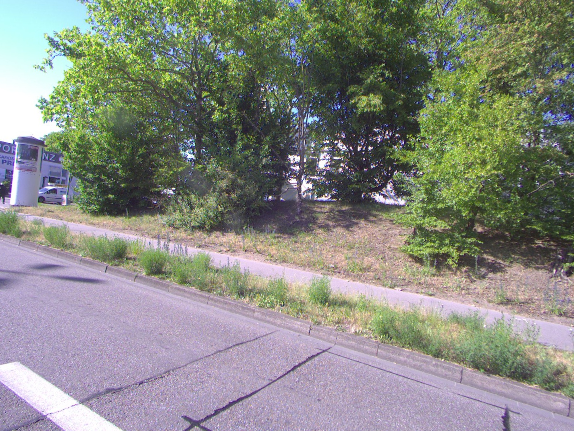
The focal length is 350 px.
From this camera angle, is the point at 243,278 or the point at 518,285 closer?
the point at 243,278

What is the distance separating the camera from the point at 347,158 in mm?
15865

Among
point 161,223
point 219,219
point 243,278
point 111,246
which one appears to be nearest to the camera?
point 243,278

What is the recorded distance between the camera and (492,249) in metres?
10.4

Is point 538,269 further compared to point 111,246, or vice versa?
point 538,269

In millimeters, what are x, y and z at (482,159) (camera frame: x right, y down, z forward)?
(4582, -1265, 8495)

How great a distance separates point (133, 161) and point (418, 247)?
12.7 meters

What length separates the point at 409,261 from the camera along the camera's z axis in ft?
33.8

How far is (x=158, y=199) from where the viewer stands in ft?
51.3

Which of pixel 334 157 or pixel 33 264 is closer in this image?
pixel 33 264

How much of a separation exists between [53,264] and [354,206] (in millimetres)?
11158

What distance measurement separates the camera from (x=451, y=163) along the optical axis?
8.96 metres

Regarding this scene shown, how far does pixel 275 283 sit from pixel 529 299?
5774 mm

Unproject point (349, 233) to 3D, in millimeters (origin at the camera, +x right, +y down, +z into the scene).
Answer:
(2184, 602, 12510)

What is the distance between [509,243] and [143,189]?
15205 millimetres

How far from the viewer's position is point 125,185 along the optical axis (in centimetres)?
1582

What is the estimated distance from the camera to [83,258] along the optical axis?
8343 mm

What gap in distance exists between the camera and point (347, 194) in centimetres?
1623

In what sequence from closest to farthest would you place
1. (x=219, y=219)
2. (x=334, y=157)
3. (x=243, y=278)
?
(x=243, y=278) < (x=219, y=219) < (x=334, y=157)

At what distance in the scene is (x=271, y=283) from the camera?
733 centimetres

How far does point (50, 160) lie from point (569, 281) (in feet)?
199

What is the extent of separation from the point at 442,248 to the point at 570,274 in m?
2.94

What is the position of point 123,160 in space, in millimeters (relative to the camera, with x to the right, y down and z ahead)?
(-7409, -2391, 15834)
